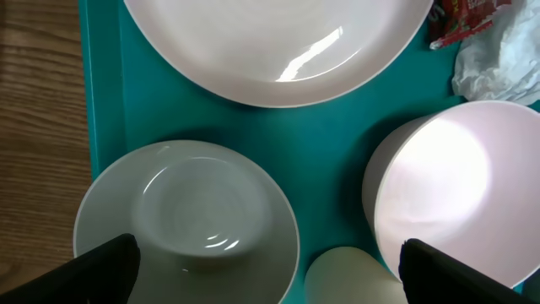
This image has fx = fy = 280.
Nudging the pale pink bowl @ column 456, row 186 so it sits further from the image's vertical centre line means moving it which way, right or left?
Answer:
right
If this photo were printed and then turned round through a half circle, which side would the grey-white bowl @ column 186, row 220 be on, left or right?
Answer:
right
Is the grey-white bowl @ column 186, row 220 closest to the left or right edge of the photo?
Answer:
left
